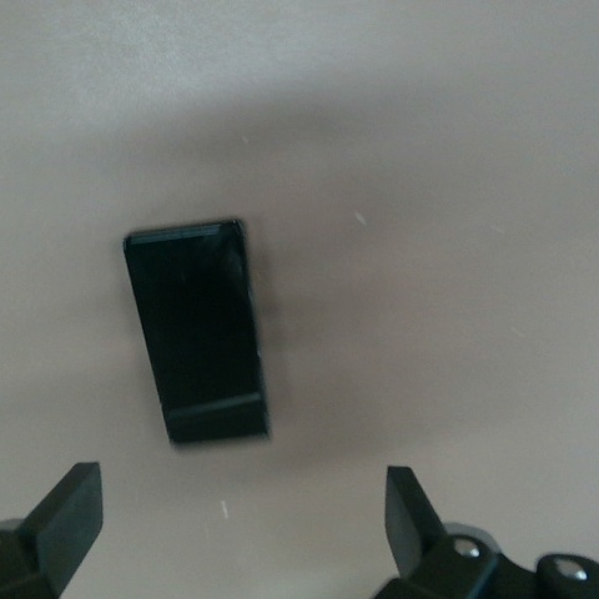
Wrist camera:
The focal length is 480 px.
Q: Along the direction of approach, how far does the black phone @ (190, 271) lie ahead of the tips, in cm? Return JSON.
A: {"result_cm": 13.2}
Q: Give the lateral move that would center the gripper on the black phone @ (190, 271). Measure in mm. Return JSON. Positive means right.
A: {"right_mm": -41}
